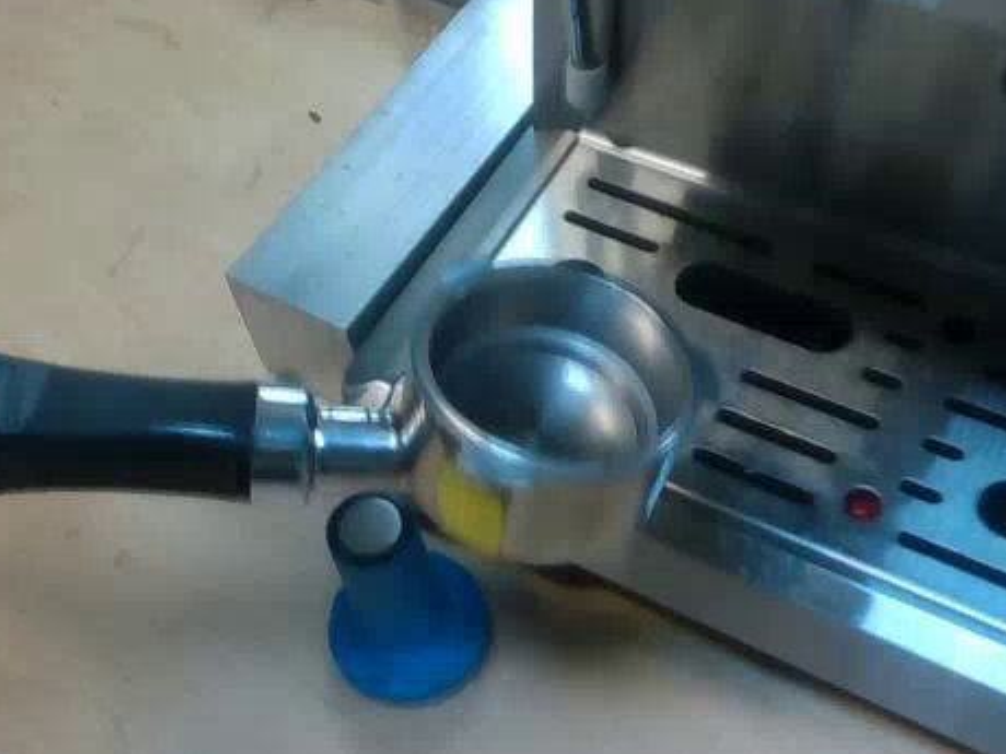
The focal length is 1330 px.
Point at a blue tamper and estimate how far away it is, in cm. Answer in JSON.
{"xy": [405, 604], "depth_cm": 38.2}
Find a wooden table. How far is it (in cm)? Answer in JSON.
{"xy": [127, 702], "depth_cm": 42.3}
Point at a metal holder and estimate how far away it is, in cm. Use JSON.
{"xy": [554, 407], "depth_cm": 30.2}
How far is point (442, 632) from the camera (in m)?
0.404
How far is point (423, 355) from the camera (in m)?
0.267
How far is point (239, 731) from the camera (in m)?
0.414
